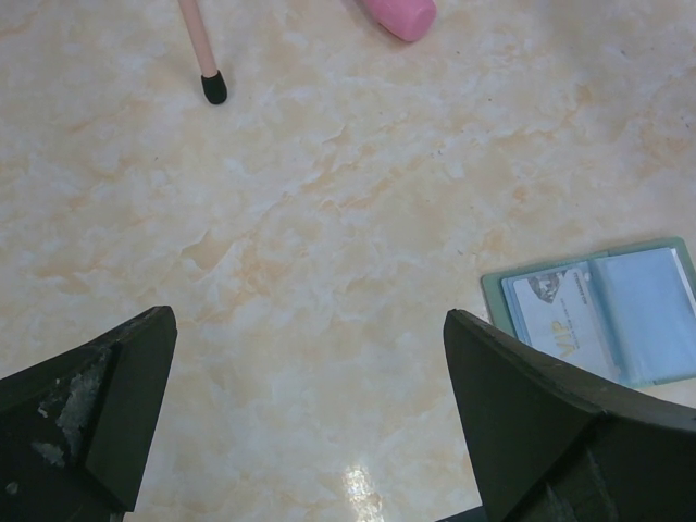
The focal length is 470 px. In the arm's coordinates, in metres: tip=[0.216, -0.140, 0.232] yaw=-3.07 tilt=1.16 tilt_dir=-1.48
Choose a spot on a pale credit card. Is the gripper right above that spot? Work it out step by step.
Pale credit card: pixel (552, 294)
Going straight down, the gripper lands at: (316, 367)
Gap right in the picture ≈ 0.180 m
Gap up in the picture ≈ 0.053 m
Picture right, in the arm's axes = (cos(yaw), sin(yaw)) = (cos(-3.07), sin(-3.07)) = (-0.997, -0.072)
Picture up, in the arm's axes = (-sin(yaw), cos(yaw)) = (0.072, -0.997)
Move = gap right × picture right + gap up × picture up = 0.180 × (-0.997, -0.072) + 0.053 × (0.072, -0.997) = (-0.176, -0.066) m
Target = tip + move = (0.216, -0.140) + (-0.176, -0.066) = (0.040, -0.206) m
Distance to move = √((-0.176)² + (-0.066)²) = 0.188 m
Lined up (within 0.02 m)? 0.188 ≥ 0.02, so no
